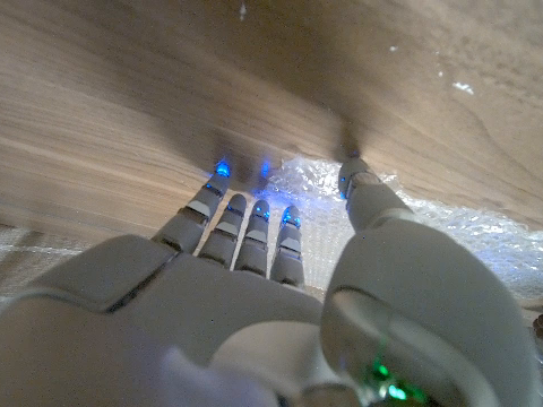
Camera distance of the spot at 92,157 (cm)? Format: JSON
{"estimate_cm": 19.8}
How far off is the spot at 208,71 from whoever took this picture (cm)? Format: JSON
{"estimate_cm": 10.5}
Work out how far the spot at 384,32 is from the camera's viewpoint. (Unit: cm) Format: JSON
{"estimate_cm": 7.9}
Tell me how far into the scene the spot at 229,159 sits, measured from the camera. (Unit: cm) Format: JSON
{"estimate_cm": 16.3}
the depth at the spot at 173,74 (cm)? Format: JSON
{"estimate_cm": 10.9}
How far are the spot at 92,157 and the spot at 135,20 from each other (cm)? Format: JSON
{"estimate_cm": 14.3}
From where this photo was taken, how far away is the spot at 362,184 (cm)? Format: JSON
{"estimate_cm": 10.5}
